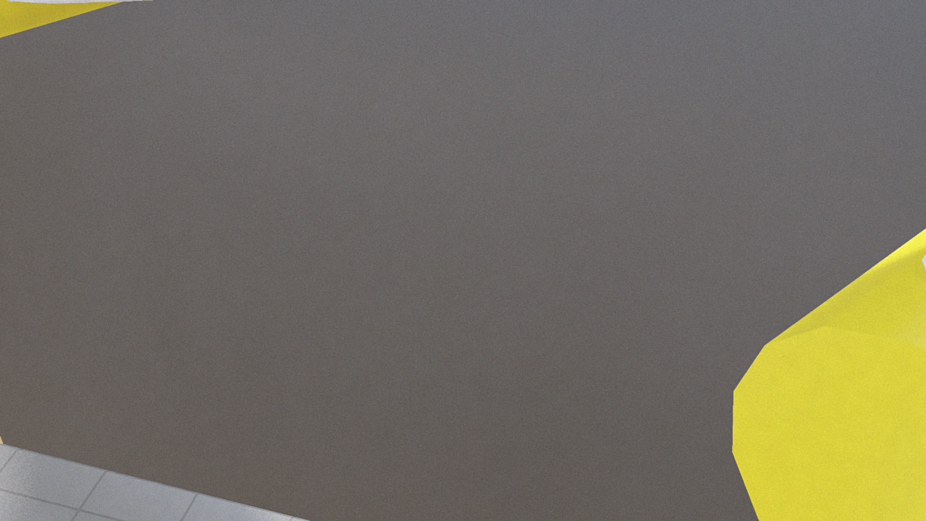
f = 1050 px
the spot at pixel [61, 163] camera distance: 0.650 m.
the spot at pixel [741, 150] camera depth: 0.519 m.
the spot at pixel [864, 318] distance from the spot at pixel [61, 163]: 0.580 m.
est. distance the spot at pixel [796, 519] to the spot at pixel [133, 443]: 0.707 m.
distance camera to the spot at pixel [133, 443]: 0.816 m.
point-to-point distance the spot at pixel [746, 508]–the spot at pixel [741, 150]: 0.268 m.
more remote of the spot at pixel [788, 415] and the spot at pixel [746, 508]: The spot at pixel [746, 508].
